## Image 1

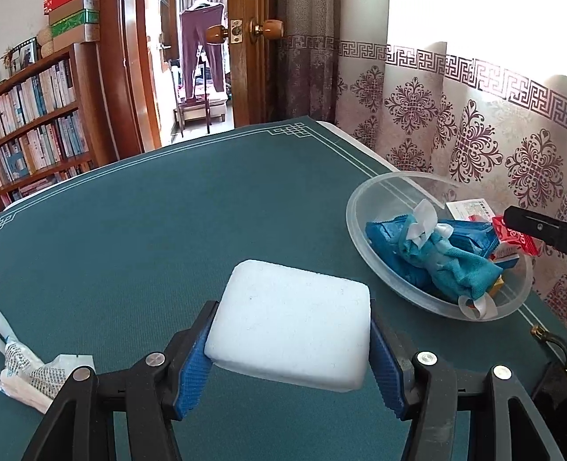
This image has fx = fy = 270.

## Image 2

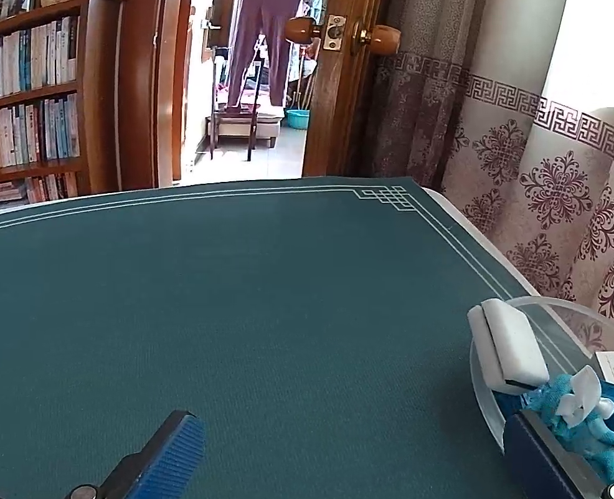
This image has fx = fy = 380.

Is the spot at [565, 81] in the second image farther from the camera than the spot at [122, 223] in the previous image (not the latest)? yes
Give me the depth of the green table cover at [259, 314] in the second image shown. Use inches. 12.0 inches
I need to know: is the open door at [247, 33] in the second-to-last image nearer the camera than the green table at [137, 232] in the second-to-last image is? no
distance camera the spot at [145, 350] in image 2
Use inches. 10.2 inches
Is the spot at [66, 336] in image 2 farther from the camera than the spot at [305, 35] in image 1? no
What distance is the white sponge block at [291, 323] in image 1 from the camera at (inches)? 3.8 inches
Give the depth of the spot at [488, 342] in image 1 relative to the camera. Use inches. 7.1 inches
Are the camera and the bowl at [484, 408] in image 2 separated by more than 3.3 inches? yes
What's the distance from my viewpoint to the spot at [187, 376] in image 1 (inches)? 2.9 inches
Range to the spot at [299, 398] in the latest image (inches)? 9.4 inches
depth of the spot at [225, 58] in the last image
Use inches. 102.2 inches
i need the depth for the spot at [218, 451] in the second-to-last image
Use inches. 5.3 inches
